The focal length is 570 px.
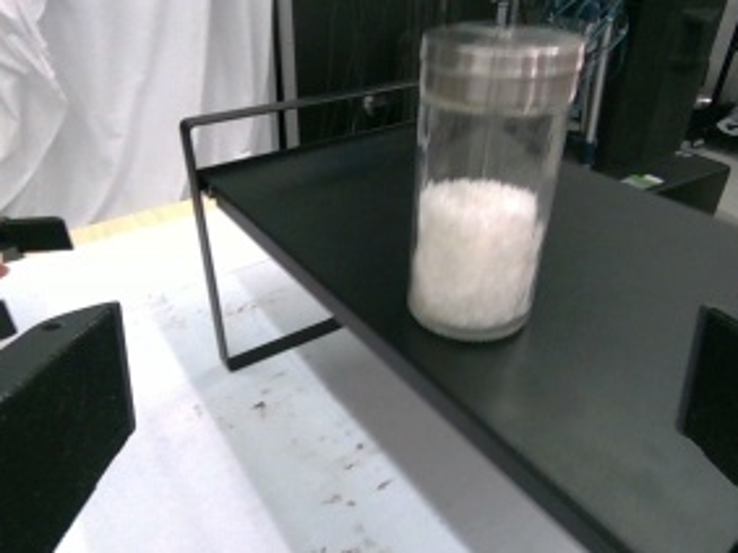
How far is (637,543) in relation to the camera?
140 millimetres

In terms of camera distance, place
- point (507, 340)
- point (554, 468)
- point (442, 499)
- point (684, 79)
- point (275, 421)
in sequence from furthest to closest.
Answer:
point (684, 79)
point (275, 421)
point (442, 499)
point (507, 340)
point (554, 468)

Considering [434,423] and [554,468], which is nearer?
[554,468]

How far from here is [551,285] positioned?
243 mm

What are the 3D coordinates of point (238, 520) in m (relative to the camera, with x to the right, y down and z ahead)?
(-0.072, 0.135, 0.308)

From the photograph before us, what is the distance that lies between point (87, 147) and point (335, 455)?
1.67 meters

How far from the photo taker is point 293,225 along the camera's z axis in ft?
0.95

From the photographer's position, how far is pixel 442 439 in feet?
1.18

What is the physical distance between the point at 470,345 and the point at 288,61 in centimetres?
194.8

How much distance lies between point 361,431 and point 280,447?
0.172 feet

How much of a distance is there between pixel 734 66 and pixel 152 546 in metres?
3.51

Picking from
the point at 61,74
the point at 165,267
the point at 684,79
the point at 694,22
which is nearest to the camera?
the point at 165,267

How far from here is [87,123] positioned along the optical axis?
1678mm

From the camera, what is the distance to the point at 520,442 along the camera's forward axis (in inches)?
6.62

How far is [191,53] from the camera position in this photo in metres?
1.74

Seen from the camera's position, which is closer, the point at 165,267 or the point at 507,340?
the point at 507,340

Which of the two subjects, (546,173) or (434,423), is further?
(434,423)

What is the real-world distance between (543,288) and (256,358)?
24.6 cm

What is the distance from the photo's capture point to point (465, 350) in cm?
20.4

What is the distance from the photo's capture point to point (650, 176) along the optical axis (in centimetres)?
158.7

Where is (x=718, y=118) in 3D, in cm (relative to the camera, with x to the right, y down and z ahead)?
(171.4, -77.3, 283.4)

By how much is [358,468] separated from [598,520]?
0.21 metres

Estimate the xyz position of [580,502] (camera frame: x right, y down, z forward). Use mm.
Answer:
(56, 60, 151)
